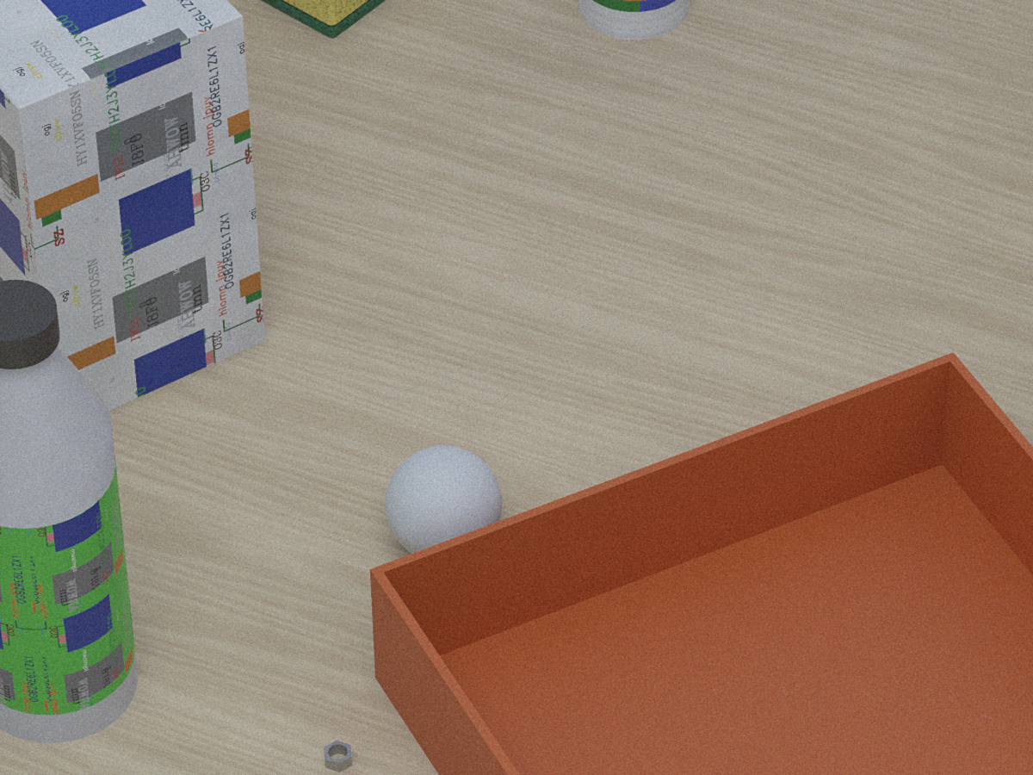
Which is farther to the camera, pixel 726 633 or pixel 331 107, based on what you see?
pixel 331 107

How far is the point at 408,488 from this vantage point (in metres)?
1.650

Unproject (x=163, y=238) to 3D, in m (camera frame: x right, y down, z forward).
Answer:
(-0.133, -0.056, 1.694)

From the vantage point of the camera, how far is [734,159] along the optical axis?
1836 millimetres

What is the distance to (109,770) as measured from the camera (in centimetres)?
160.4

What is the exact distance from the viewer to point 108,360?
1717 mm

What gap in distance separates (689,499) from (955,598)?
0.344 ft

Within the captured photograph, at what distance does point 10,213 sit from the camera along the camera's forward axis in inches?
65.56

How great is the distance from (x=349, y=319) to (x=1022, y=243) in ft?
0.886

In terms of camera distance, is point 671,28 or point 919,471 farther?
point 671,28

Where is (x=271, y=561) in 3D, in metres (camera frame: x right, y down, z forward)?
(-0.091, 0.064, 1.677)

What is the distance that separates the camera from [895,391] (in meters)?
1.664

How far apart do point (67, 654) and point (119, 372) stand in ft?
0.566

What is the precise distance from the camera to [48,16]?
1.647 m

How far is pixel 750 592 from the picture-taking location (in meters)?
1.659

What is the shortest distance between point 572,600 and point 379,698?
82 millimetres

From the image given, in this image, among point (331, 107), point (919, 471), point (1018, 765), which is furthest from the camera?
point (331, 107)
